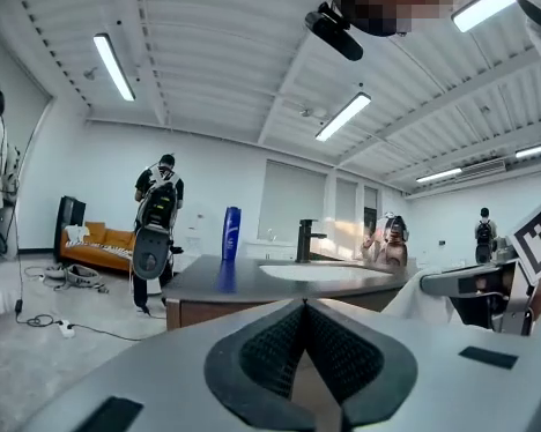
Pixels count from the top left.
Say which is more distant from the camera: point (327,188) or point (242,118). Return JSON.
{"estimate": "point (327,188)"}
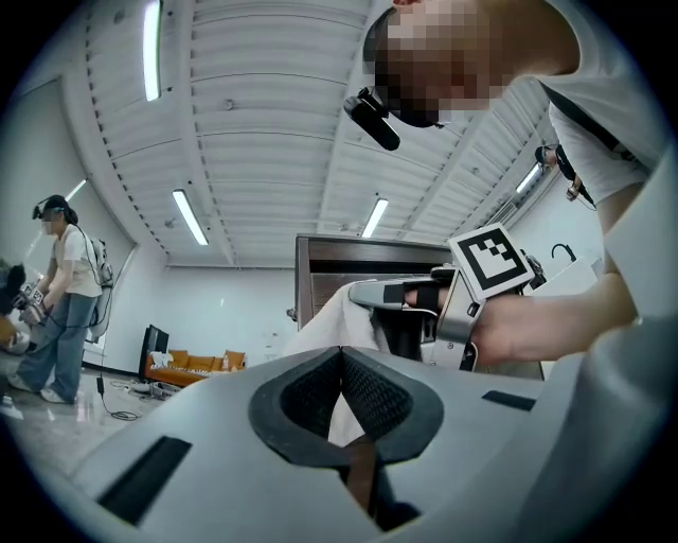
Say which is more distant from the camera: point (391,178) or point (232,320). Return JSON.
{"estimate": "point (232,320)"}
